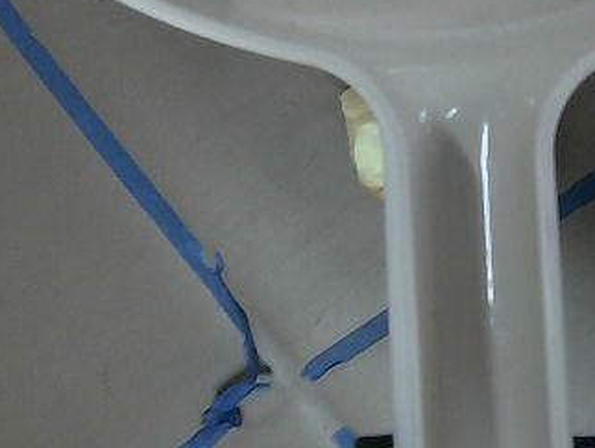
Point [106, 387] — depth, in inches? 15.7
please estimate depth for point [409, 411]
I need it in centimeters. 14.1
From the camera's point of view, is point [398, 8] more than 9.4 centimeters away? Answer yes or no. Yes
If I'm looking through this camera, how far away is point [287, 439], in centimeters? 39.4
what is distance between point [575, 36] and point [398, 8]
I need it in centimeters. 5.5
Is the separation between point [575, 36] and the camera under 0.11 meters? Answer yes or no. No
